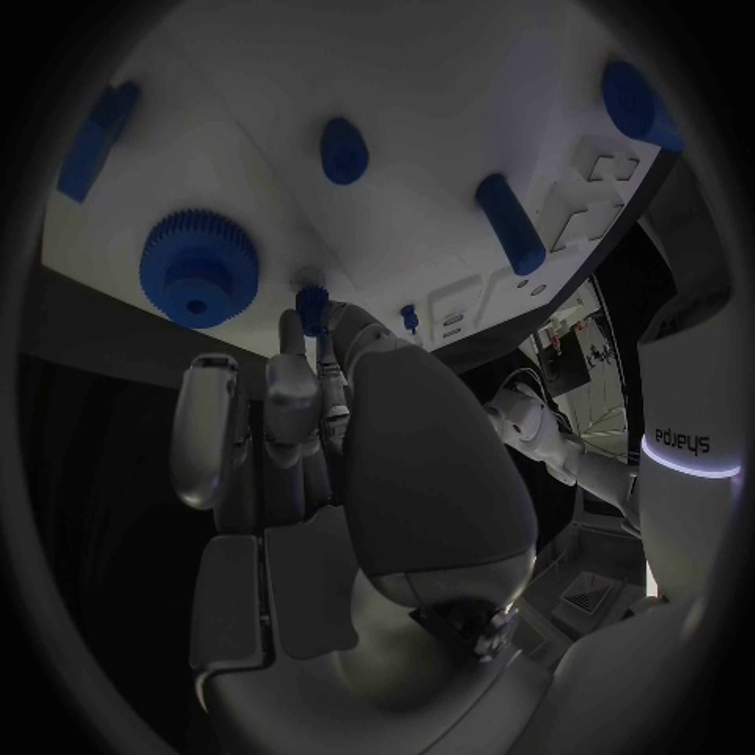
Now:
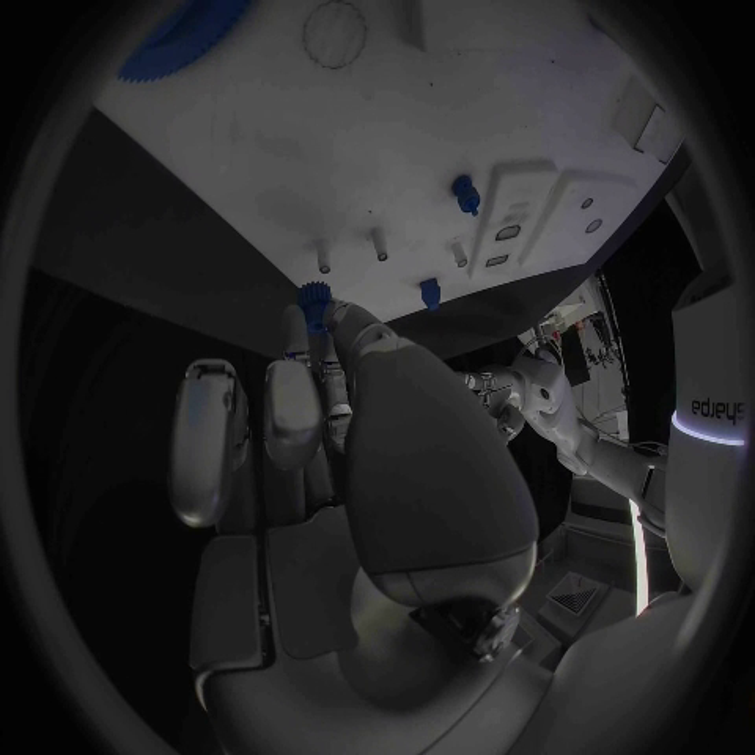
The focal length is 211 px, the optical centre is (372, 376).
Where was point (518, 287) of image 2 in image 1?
[485, 332]
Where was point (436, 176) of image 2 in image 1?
[386, 311]
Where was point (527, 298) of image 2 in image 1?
[500, 334]
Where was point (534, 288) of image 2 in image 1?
[503, 328]
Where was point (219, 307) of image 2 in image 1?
[250, 385]
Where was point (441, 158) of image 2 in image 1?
[386, 303]
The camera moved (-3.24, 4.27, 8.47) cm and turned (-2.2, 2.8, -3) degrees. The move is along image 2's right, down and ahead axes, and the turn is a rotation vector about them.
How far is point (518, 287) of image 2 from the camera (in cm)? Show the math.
In image 1: (485, 332)
Lens distortion: too large to triangulate
Estimated depth ≈ 26.6 cm
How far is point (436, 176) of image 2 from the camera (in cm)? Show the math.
In image 1: (386, 311)
Lens distortion: too large to triangulate
Estimated depth ≈ 10.3 cm
